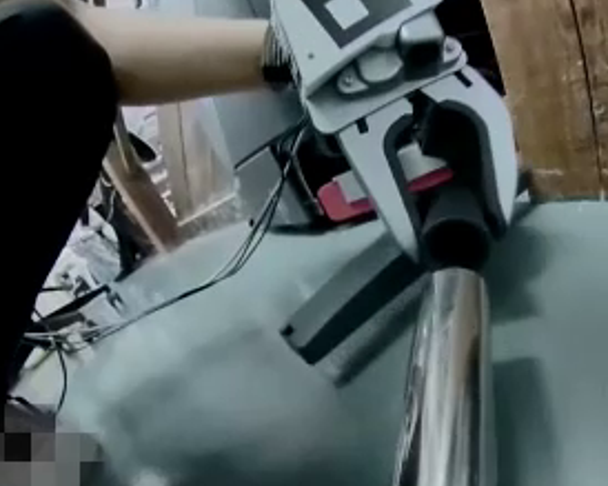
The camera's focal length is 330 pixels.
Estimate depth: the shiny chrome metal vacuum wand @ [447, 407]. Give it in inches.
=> 3.5 in
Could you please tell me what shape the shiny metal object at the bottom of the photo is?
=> It is a long, straight cylinder.
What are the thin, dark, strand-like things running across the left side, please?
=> Cables or wires
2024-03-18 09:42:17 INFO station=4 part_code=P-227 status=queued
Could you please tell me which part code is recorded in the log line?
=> The recorded part code is P-227.
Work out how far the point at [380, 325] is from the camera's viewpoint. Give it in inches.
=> 10.0 in
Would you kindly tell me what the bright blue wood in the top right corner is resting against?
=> The wood there is brown, not blue.
